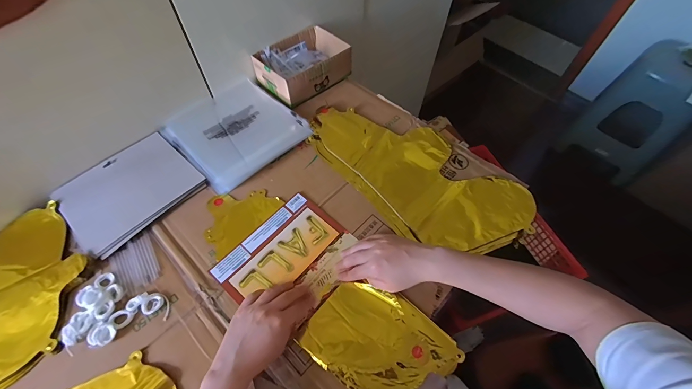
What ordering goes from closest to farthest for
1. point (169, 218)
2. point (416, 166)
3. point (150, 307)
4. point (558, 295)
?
1. point (558, 295)
2. point (150, 307)
3. point (169, 218)
4. point (416, 166)

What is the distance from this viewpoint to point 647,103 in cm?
143.2

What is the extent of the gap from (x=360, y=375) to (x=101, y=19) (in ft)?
2.32

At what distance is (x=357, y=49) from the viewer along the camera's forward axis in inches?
59.49

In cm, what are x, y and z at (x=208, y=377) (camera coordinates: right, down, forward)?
(-15.2, 20.2, 33.7)

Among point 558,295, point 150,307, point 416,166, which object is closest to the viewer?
point 558,295

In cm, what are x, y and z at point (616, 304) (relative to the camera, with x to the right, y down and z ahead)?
(31.3, 12.7, 35.3)

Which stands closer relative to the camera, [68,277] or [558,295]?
[558,295]

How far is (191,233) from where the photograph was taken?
1.635ft

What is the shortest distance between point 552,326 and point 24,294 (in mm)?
718

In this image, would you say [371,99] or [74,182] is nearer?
[74,182]

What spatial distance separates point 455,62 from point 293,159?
67.54 inches

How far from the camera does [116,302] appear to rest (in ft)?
1.42

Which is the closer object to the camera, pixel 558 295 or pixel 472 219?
pixel 558 295

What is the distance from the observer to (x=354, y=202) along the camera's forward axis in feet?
1.77

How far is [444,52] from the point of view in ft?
6.11

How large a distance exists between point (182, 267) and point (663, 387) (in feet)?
1.85

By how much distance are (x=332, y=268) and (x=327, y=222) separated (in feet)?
0.27

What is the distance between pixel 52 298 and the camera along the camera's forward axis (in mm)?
434

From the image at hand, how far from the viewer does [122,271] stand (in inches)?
18.20

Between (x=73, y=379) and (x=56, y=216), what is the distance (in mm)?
266

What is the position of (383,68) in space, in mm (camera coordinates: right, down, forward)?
(190, -639, 1549)

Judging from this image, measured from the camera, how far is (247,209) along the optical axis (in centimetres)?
52.4
